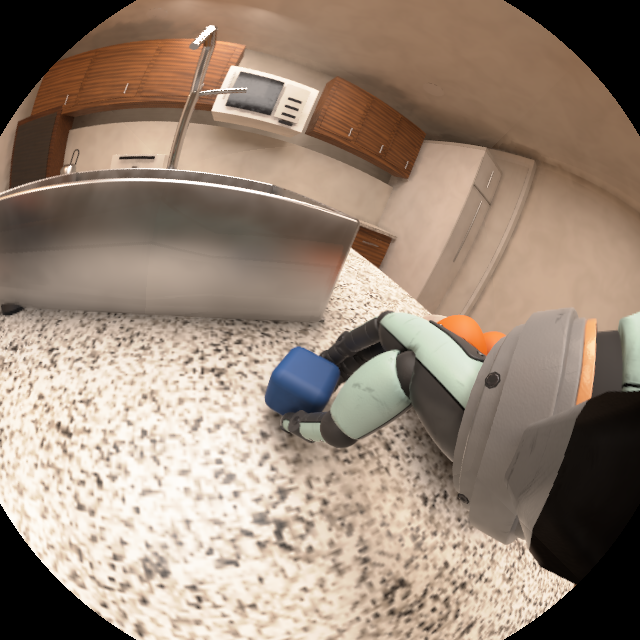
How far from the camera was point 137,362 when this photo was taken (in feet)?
0.437

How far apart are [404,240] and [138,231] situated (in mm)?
3030

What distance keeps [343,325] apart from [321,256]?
4.17 inches

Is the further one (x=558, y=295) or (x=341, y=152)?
(x=341, y=152)

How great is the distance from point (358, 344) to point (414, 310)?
1.145 feet

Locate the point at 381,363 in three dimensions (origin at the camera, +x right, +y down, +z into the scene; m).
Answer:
(0.022, 0.016, 0.077)

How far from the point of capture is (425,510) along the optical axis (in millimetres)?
108

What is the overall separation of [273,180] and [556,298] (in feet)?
11.679

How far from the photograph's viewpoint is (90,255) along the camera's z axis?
0.114 m

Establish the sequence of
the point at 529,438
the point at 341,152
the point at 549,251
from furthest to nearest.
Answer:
the point at 341,152
the point at 549,251
the point at 529,438

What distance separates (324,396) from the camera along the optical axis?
11.9 centimetres

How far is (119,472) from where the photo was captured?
0.068 metres

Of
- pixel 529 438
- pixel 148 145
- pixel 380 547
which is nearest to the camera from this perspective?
pixel 529 438

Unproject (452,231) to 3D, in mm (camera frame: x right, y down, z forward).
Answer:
(1473, -984, 2034)

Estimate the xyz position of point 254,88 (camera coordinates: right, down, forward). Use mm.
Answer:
(-585, -2069, 1144)

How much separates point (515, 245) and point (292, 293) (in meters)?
3.067

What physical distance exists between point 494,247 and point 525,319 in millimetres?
944

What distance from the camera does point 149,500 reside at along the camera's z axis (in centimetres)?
6.6

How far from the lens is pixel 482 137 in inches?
68.70

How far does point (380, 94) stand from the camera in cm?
192.4

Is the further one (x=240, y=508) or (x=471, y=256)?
(x=471, y=256)

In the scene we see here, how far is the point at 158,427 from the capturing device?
0.105 metres

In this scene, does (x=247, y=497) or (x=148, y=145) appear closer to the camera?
(x=247, y=497)
